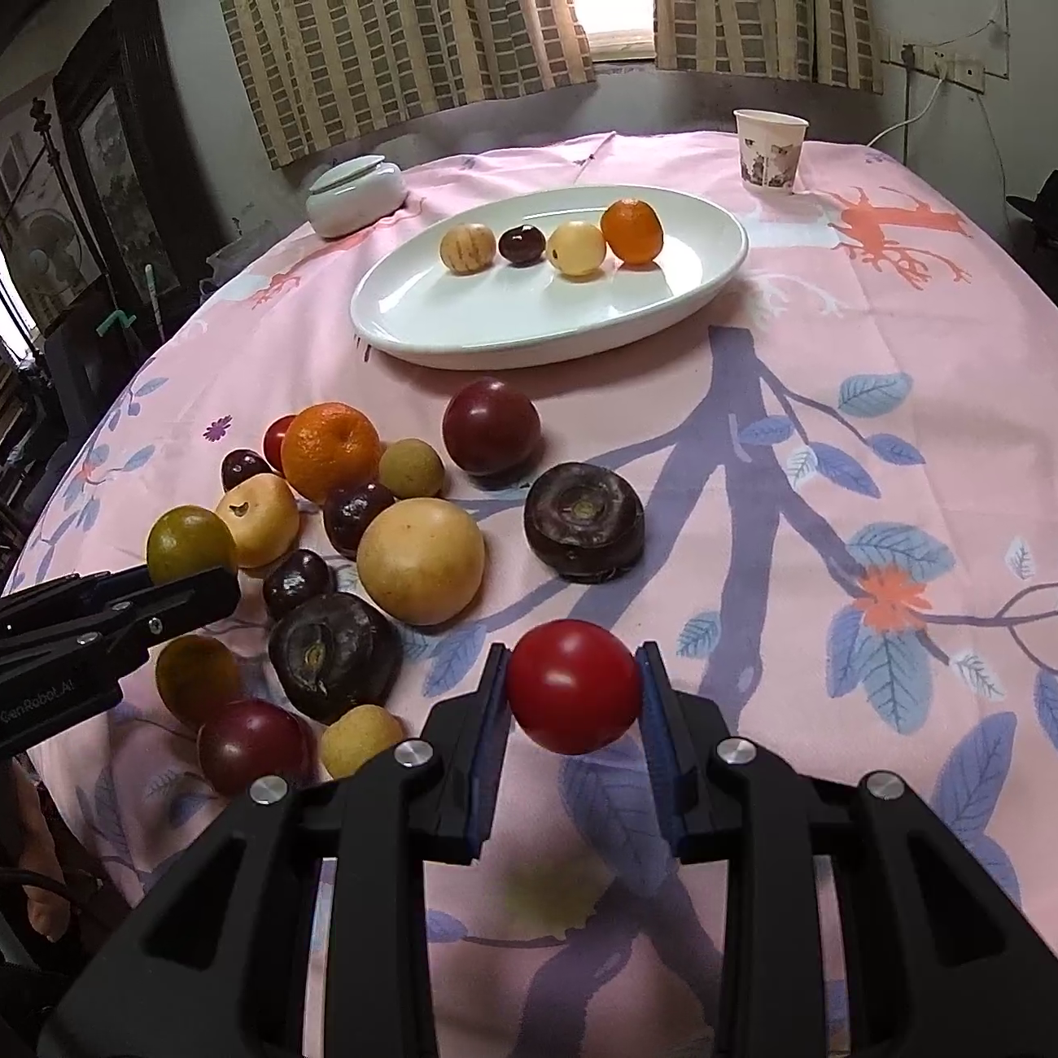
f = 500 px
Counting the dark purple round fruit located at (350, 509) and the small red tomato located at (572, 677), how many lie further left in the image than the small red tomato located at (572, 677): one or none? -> One.
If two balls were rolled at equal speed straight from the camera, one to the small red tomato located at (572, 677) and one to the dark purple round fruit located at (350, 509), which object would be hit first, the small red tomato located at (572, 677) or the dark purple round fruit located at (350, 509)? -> The small red tomato.
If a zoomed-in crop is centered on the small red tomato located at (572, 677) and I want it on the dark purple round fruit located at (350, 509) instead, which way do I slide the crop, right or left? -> Left.
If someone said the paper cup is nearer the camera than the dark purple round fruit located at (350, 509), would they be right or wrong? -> Wrong.
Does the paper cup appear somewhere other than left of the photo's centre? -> Yes.
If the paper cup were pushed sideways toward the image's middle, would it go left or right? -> Left.
